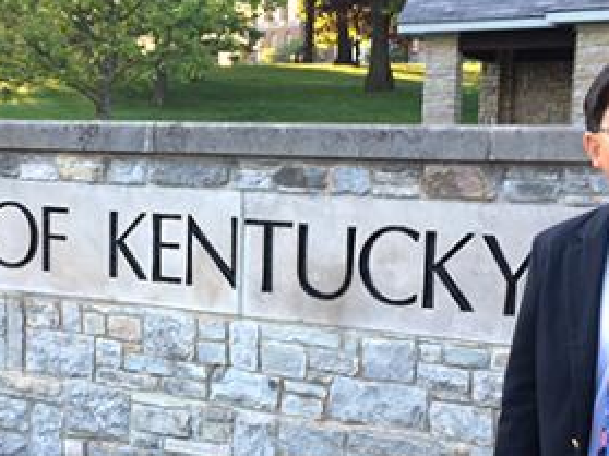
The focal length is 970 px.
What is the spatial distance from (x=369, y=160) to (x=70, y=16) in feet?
36.1

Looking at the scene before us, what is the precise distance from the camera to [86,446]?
14.8 ft

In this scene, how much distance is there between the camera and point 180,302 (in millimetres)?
4328

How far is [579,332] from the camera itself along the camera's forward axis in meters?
1.93

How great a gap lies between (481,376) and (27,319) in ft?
7.14

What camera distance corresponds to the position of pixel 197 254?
168 inches

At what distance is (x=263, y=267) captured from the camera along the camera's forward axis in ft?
13.7

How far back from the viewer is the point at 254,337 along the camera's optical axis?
4.20 metres

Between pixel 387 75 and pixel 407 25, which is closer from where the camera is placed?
pixel 407 25

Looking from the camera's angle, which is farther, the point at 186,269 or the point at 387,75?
the point at 387,75

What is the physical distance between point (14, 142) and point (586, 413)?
334 cm

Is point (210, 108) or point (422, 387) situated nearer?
point (422, 387)

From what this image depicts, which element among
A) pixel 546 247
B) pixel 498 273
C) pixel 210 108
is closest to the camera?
pixel 546 247

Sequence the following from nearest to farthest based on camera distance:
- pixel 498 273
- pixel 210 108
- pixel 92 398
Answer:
pixel 498 273, pixel 92 398, pixel 210 108

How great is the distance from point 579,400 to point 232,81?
101ft

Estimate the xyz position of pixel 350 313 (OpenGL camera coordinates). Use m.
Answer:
(0.19, -0.36, -4.04)

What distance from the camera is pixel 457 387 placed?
391 cm

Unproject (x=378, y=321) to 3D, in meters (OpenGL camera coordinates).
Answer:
(0.30, -0.39, -4.00)

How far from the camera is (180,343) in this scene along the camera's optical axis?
4339mm

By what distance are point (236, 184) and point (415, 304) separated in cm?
92

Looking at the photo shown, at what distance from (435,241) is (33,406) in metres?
2.13

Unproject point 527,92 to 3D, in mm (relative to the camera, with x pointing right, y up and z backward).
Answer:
(4437, 2697, -20089)

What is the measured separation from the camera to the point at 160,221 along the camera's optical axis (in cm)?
434
